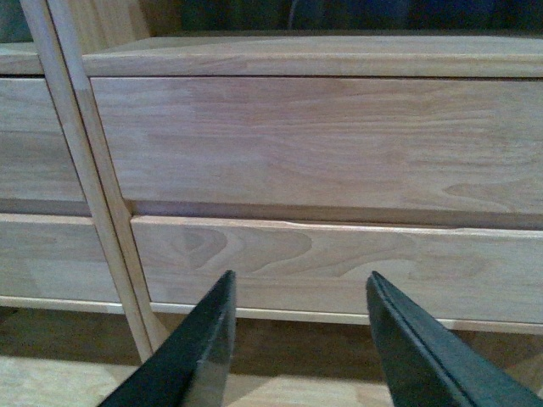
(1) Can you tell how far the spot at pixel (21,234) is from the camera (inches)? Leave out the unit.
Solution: 16
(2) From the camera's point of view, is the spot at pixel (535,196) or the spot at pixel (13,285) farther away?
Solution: spot at pixel (13,285)
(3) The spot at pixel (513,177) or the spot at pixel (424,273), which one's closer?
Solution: spot at pixel (513,177)
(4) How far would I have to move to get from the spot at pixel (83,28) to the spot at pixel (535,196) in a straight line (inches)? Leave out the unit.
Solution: 18
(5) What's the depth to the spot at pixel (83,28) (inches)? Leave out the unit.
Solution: 12
